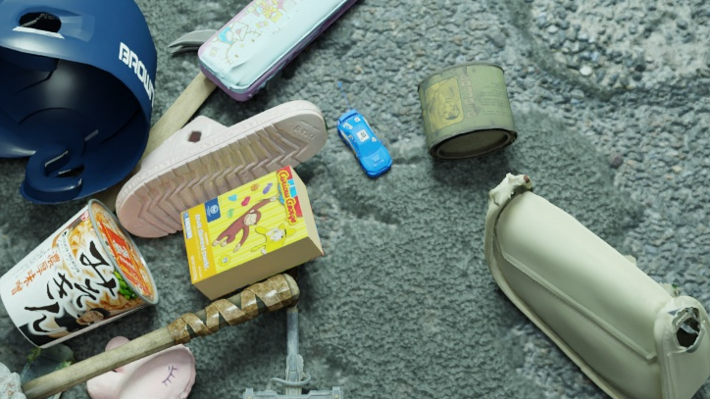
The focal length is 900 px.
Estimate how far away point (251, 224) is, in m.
0.888
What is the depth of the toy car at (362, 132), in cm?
94.8
